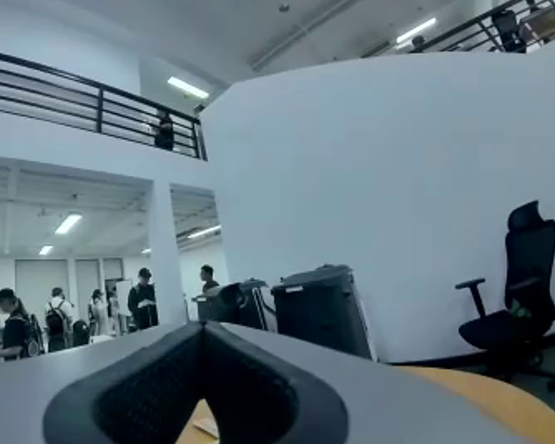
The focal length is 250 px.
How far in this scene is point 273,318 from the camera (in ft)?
7.344

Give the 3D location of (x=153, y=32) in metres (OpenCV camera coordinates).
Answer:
(-1.900, -3.172, 3.125)

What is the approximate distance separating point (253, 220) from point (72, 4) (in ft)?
12.842

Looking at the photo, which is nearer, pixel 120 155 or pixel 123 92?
pixel 120 155

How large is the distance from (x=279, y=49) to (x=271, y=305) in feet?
18.102

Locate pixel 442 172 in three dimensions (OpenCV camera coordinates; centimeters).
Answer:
(133.7, -36.5, 191.7)

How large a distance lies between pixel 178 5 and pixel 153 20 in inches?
26.99

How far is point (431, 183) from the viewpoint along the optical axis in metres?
1.962

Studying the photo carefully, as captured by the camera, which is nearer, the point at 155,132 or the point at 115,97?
the point at 115,97

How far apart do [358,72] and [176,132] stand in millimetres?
2406

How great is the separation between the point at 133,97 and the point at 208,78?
187.7 cm

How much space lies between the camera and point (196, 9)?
144.19 inches

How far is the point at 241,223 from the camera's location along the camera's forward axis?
2.901 meters

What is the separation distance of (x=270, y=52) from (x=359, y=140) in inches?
177.76

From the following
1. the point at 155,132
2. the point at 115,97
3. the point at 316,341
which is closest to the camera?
the point at 316,341

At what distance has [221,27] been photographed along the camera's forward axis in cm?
427.2

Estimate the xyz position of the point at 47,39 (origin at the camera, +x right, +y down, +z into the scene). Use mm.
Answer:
(-2757, -2317, 1787)

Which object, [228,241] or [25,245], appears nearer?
[228,241]

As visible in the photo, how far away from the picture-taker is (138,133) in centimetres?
259.6

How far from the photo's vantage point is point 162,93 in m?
4.788

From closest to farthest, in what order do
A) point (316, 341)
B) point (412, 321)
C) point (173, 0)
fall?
point (316, 341)
point (412, 321)
point (173, 0)

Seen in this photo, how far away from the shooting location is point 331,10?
14.350 ft

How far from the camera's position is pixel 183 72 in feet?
14.534
